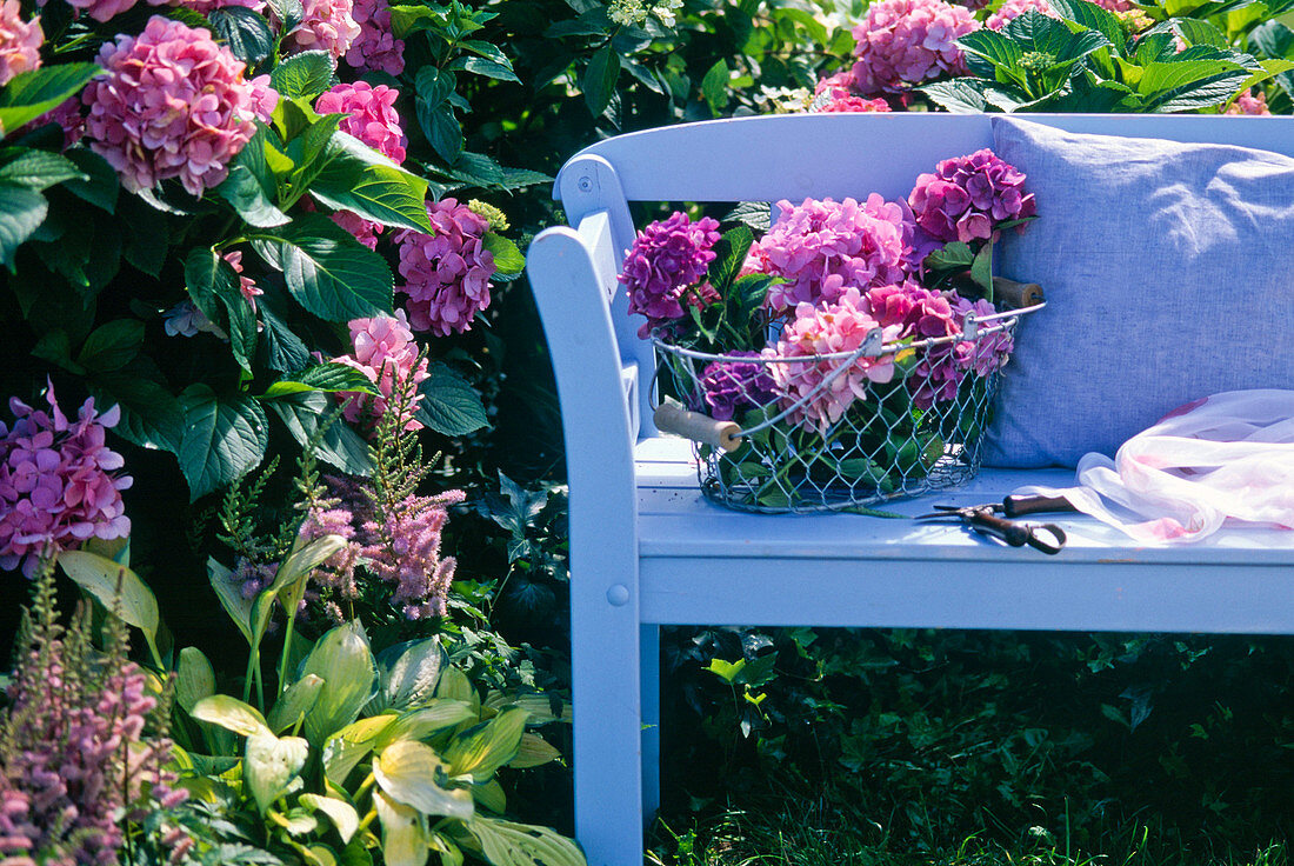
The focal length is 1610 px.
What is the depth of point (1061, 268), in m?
1.81
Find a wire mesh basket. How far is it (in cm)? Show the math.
Pixel: (835, 415)
Edge pixels: (660, 427), (991, 400)
Apparent size = √((991 - 660)² + (427 - 400)²) = 332 px
True size ≈ 34.5 cm
Distance from the camera = focal length · true size / apparent size = 1610 · 34.5 / 332 = 167.3 cm
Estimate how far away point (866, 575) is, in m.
1.60
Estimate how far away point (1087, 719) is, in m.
2.12
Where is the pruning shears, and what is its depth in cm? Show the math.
Pixel: (1006, 526)
Edge pixels: (918, 515), (1064, 531)
Apparent size = √((1064 - 918)² + (531 - 515)²) = 147 px
True size ≈ 14.7 cm
Distance from the camera = focal length · true size / apparent size = 1610 · 14.7 / 147 = 161.0 cm
